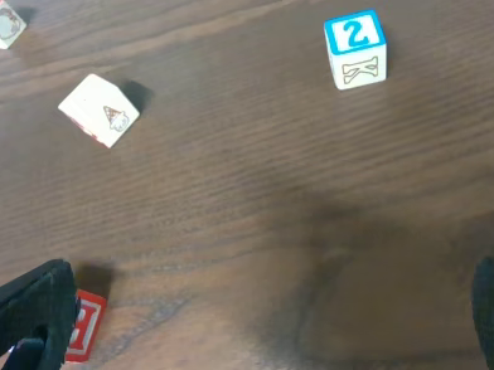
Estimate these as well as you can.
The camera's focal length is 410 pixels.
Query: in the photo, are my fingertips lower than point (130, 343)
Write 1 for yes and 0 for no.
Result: 0
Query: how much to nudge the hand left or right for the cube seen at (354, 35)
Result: 1.8 in right
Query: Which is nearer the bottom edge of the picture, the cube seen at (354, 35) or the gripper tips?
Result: the gripper tips
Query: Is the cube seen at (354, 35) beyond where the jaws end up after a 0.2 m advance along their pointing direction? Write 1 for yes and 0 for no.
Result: 0
